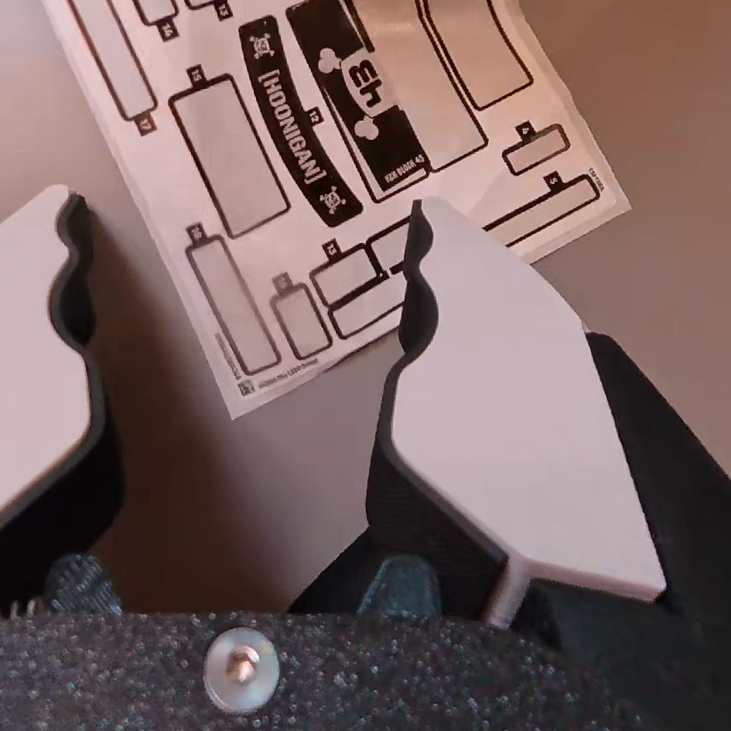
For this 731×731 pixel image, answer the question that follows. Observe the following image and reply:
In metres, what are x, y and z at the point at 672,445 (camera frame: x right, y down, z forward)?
(0.035, 0.008, 0.084)

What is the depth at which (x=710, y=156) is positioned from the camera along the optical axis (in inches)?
6.22

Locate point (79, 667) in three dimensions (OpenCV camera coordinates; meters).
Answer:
(-0.023, 0.023, 0.051)

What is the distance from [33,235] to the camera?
0.10 metres

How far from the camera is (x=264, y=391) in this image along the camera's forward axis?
0.14 m

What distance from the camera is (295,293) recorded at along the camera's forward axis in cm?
14.1

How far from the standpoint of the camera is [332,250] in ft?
0.47

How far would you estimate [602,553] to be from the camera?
7.2 centimetres

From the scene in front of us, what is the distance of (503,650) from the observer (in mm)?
59

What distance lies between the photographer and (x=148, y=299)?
0.13m

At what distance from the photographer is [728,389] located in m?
0.16

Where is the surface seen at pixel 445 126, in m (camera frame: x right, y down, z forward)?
(0.018, -0.058, 0.145)
